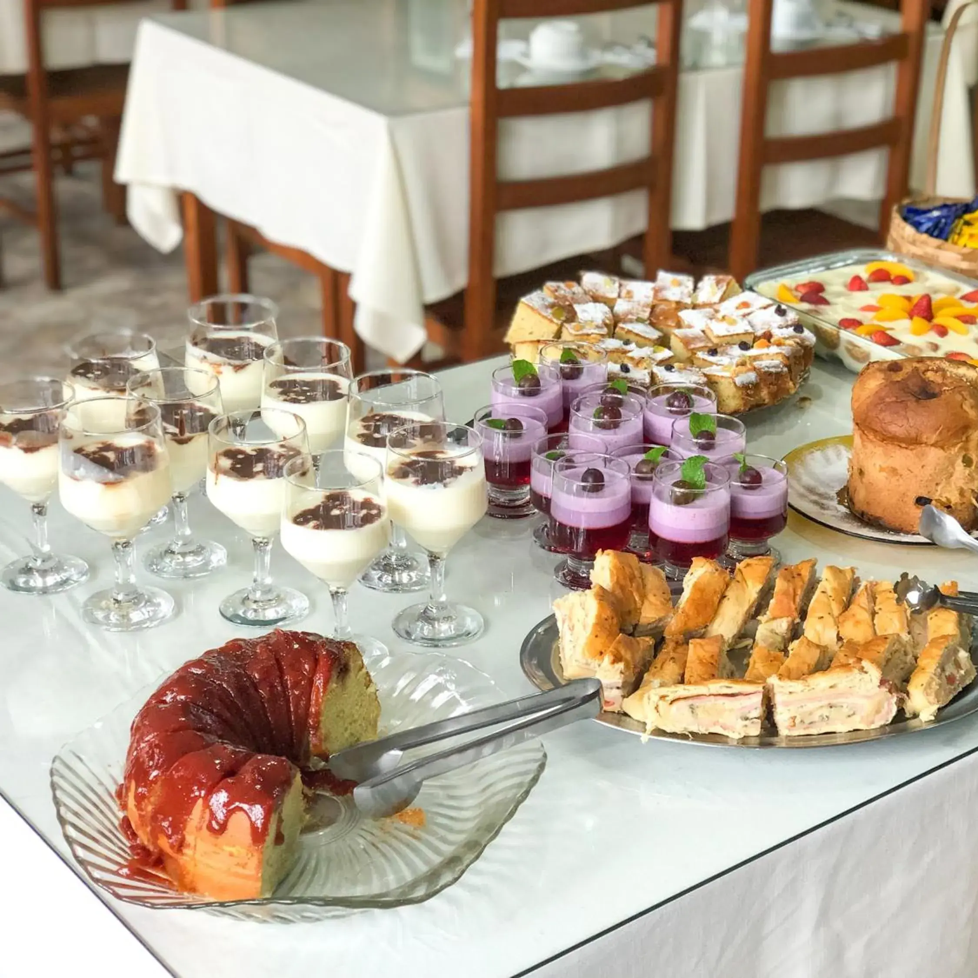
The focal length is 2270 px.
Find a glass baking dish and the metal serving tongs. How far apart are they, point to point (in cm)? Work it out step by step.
Glass baking dish: pixel (870, 350), depth ~ 198.8 cm
Metal serving tongs: pixel (408, 779), depth ~ 134.6 cm
Offset in the image plane ~ 44.6 cm
Depth offset = 198.8 - 134.6 = 64.2 cm
Total distance = sqrt(offset in the image plane**2 + depth offset**2) = sqrt(44.6**2 + 64.2**2) = 78.2 cm
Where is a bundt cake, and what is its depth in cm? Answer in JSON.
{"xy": [241, 758], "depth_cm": 131.1}
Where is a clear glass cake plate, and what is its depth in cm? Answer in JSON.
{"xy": [331, 824], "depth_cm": 135.4}
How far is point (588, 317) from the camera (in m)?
1.992
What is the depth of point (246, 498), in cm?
153.4
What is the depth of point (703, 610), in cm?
150.4
